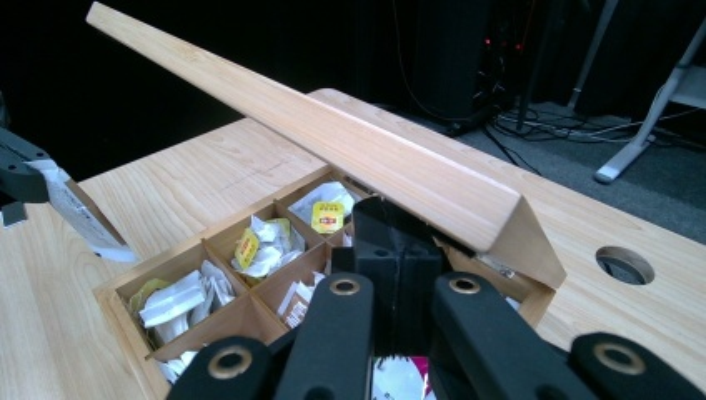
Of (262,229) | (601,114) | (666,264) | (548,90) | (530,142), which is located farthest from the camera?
(548,90)

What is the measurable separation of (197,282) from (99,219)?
0.083 metres

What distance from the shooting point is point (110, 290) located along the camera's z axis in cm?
25.0

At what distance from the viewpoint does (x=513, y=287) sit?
0.812 ft

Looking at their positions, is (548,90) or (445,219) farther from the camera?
(548,90)

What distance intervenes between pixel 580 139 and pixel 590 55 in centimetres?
46.6

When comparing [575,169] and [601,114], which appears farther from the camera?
[601,114]

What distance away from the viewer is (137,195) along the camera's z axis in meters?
0.454

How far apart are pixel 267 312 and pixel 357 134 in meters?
0.187

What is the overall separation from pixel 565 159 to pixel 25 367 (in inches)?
74.80

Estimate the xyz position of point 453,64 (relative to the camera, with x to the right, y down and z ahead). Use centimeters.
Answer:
(46.0, -61.7, 162.3)

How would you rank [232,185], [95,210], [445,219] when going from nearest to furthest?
1. [445,219]
2. [95,210]
3. [232,185]

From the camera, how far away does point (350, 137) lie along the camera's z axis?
82 mm

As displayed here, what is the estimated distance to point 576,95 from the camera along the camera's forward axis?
2.022 meters

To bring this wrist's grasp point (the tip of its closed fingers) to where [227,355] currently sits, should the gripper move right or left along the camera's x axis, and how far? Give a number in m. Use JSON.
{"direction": "left", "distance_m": 0.028}

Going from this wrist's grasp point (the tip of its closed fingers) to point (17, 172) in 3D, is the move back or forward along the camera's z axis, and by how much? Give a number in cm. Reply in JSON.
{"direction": "forward", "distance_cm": 6.5}

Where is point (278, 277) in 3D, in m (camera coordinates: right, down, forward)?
(-0.052, 0.055, 0.260)

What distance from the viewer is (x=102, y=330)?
310 millimetres

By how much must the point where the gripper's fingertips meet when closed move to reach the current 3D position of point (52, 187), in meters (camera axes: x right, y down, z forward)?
(-0.163, -0.015, 0.072)

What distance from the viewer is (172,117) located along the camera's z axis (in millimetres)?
1035

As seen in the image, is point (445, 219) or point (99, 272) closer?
point (445, 219)

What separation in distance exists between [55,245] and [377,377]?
38.4 centimetres

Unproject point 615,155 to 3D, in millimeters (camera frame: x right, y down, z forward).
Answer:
(1165, -200, 1584)

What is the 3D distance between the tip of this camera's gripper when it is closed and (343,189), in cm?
22.4

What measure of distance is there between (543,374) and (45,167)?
231mm

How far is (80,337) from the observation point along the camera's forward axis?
30.5 centimetres

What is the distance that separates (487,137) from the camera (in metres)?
1.836
